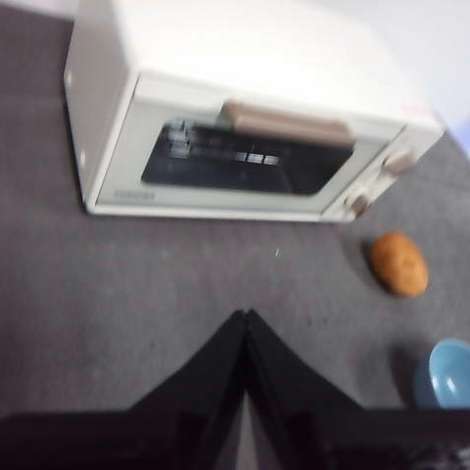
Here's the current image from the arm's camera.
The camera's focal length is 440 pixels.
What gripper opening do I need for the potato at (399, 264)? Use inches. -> Roughly 3.6 inches.
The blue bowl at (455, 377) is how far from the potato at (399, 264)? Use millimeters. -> They're about 151 millimeters apart.
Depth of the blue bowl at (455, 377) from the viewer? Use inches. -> That's 21.4 inches.
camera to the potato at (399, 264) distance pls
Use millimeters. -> I'd estimate 587 millimeters.
